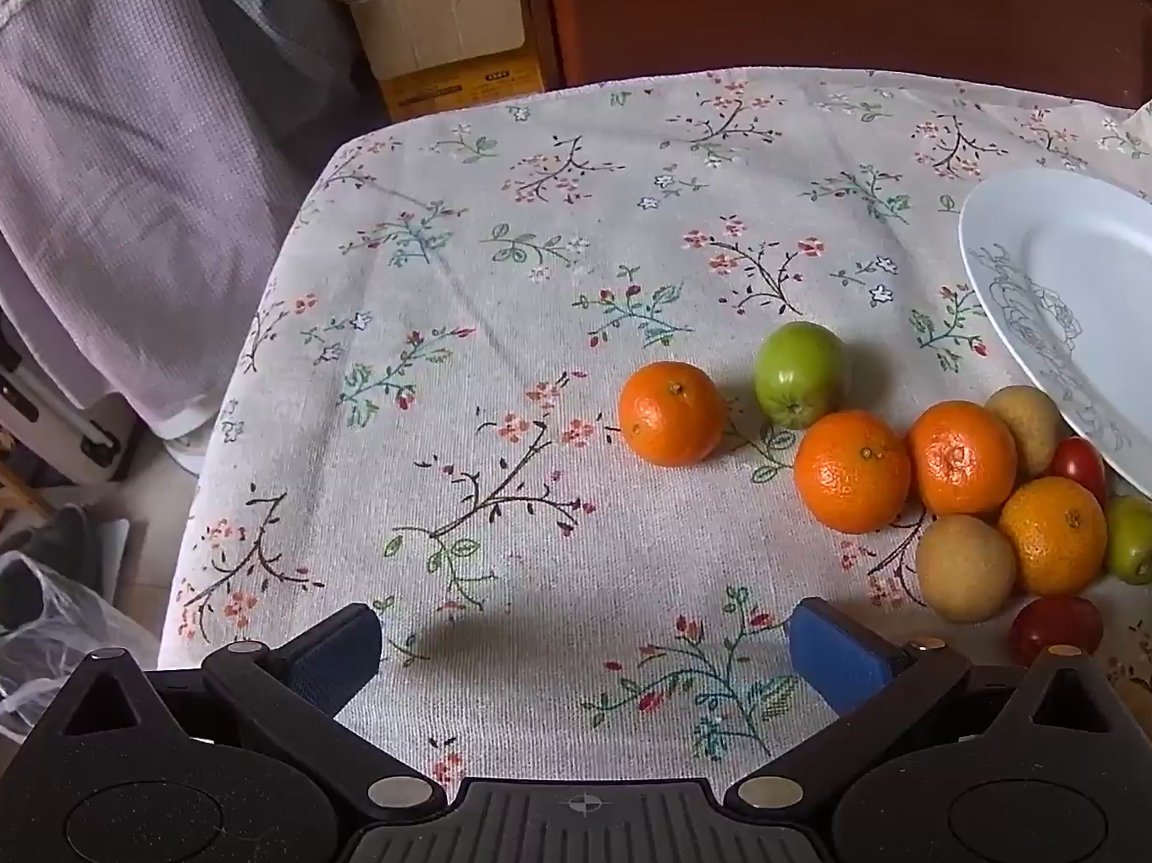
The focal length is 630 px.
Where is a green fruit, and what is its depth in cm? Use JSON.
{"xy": [798, 371], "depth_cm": 16.8}
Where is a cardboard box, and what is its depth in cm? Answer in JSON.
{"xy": [441, 32], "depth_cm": 37.9}
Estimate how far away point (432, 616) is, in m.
0.165
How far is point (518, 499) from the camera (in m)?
0.184
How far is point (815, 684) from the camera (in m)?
0.124
